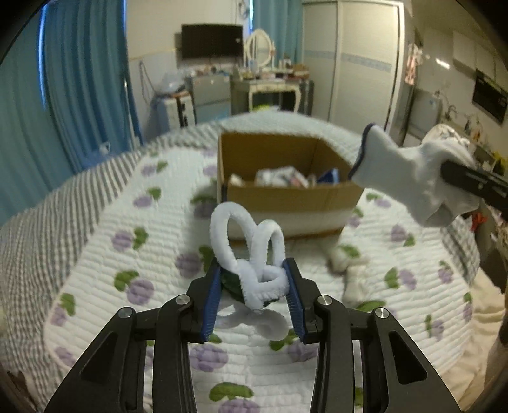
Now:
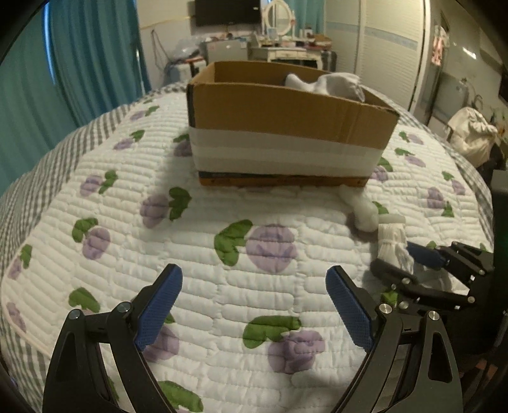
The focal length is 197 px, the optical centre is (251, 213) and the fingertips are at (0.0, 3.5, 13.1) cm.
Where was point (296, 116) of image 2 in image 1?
[293, 203]
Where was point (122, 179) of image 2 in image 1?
[153, 237]
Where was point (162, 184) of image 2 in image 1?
[190, 242]
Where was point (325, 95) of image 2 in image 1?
[314, 188]
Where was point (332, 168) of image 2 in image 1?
[316, 227]
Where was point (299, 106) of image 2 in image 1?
[295, 196]
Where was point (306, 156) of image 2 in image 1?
[299, 224]
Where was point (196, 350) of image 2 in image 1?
[240, 358]
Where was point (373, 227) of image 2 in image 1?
[344, 269]
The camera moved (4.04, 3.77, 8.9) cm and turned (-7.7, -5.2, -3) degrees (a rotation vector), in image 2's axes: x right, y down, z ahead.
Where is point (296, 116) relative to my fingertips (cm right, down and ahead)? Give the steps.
Same point in image 1: (293, 203)
Lens distortion: too large to triangulate
Depth ≈ 14.6 cm
Right of the camera ≈ 3.7 cm
Down from the camera ≈ -8.1 cm
From the fingertips = (right, down, depth) - fingertips = (3.7, -8.1, 14.6) - (0.0, 3.5, 13.1) = (3.7, -11.6, 1.5) cm
Between the fingers? no
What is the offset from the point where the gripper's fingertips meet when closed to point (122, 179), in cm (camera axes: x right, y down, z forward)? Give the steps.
Same point in image 1: (153, 237)
Lens distortion: too large to triangulate
Depth ≈ 22.8 cm
Right of the camera ≈ -18.0 cm
Down from the camera ≈ -4.8 cm
From the fingertips = (right, down, depth) - fingertips = (-18.0, -4.8, 22.8) - (0.0, 3.5, 13.1) = (-18.0, -8.3, 9.7) cm
Between the fingers? no
